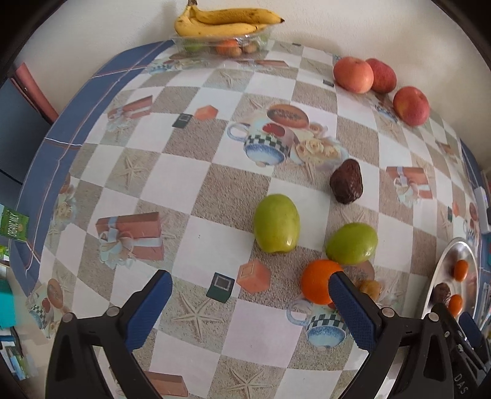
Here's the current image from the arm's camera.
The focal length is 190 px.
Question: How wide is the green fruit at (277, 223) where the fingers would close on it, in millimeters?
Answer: approx. 36 mm

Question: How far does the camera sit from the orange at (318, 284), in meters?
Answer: approx. 0.131 m

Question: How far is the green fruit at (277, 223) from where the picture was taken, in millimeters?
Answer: approx. 137 mm

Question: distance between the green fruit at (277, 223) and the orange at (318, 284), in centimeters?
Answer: approx. 5.7 cm

